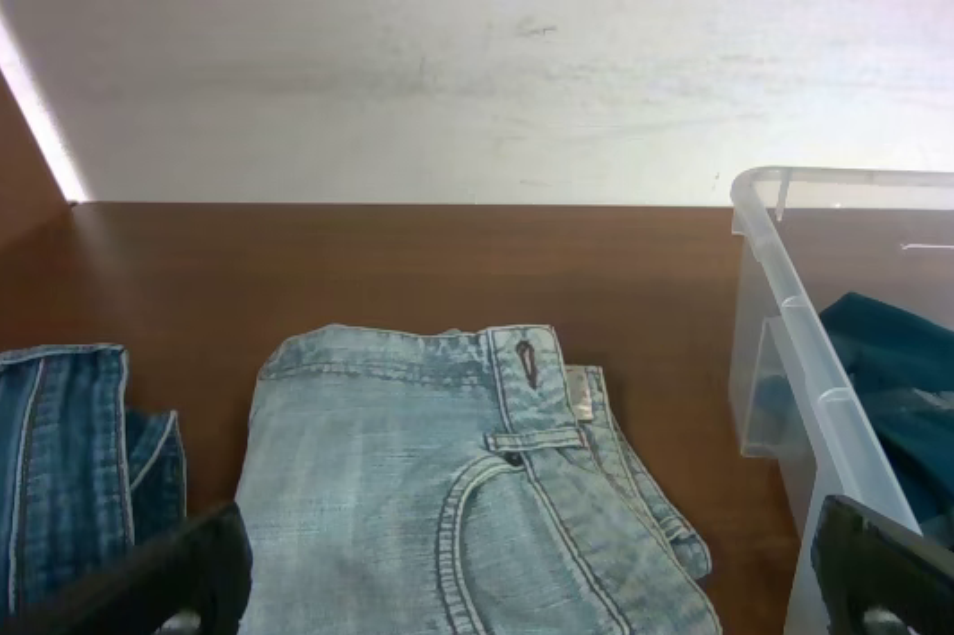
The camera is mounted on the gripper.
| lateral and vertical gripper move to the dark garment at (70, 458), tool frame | left: 212 mm, down: 98 mm |
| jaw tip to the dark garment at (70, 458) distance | 271 mm |
